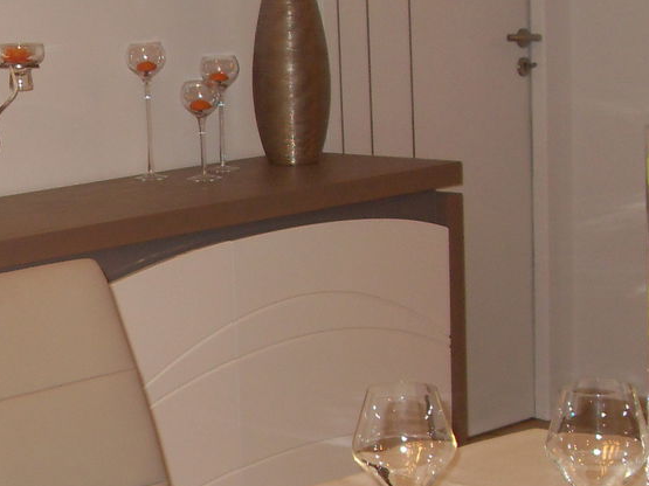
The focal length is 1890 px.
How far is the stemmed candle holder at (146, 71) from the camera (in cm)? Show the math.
Endpoints: (148, 41), (147, 179)
Actual span ~ 30.0 cm
Span in pixels = sqrt((148 - 147)**2 + (179 - 41)**2) = 138 px
Distance = focal length * actual span / span in pixels = 1890 * 30.0 / 138 = 410.9 cm
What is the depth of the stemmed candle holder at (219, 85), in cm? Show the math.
Endpoints: (213, 55), (226, 173)
Actual span ~ 26.9 cm
Span in pixels = sqrt((226 - 213)**2 + (173 - 55)**2) = 119 px
Distance = focal length * actual span / span in pixels = 1890 * 26.9 / 119 = 427.2 cm
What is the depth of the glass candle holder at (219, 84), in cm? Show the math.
Endpoints: (215, 54), (224, 174)
Actual span ~ 27.1 cm
Span in pixels = sqrt((224 - 215)**2 + (174 - 54)**2) = 120 px
Distance = focal length * actual span / span in pixels = 1890 * 27.1 / 120 = 426.8 cm
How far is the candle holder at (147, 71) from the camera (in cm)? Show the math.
Endpoints: (147, 41), (147, 179)
Actual span ~ 30.0 cm
Span in pixels = 179 - 41 = 138 px
Distance = focal length * actual span / span in pixels = 1890 * 30.0 / 138 = 410.9 cm
